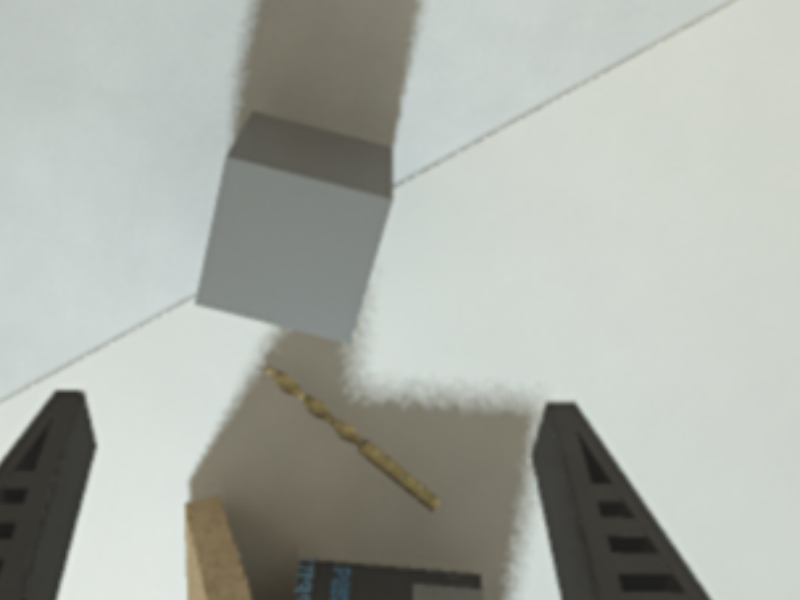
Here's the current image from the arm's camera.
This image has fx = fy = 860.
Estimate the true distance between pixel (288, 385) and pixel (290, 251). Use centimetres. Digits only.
6.0
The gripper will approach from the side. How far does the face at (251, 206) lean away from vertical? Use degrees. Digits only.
90
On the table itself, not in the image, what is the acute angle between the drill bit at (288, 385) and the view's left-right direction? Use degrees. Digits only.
45
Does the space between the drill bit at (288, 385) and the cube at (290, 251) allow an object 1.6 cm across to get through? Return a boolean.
true
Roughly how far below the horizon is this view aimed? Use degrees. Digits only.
62
